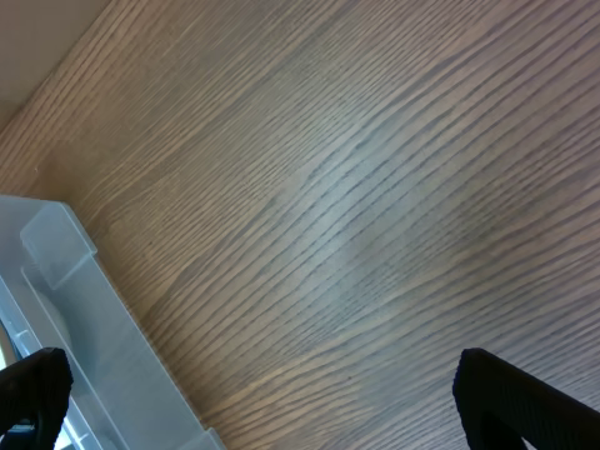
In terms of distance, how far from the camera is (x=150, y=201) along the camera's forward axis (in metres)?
0.372

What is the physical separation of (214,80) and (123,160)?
0.390 ft

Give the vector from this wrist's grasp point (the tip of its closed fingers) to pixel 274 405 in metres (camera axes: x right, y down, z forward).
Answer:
(-0.013, 0.123, 0.260)

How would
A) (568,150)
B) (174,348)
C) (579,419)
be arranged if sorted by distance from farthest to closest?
(174,348) → (568,150) → (579,419)

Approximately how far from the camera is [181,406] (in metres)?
0.372

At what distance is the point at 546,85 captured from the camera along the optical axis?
0.292 meters

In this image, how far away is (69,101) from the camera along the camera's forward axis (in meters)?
0.388

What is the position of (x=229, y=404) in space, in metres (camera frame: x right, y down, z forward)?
(-0.065, 0.163, 0.364)

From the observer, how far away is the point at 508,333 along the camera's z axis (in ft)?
1.007

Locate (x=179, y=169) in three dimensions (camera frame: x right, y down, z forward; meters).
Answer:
(-0.111, -0.051, 0.363)

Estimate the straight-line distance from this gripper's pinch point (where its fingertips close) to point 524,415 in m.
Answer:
0.053

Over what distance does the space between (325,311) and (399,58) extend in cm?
20.6

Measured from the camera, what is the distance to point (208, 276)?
362 mm

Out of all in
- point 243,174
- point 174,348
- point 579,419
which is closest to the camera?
point 579,419

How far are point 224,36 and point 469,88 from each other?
0.201 metres

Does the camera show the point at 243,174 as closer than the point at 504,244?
No

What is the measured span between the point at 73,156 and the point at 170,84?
0.433 ft

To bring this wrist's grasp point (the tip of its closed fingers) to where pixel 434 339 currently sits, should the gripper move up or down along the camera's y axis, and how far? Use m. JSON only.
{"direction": "down", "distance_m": 0.052}

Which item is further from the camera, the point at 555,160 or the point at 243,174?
the point at 243,174

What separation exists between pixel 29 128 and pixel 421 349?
439 millimetres

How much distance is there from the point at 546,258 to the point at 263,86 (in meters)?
0.248

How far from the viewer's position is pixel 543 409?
71 mm

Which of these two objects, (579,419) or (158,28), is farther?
(158,28)

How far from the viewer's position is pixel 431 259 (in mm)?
316

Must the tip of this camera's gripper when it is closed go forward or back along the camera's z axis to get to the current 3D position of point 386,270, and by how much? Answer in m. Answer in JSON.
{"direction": "forward", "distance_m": 0.230}

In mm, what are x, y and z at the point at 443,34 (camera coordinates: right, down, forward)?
(103, -139, 305)

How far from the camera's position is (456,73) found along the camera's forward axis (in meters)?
0.304
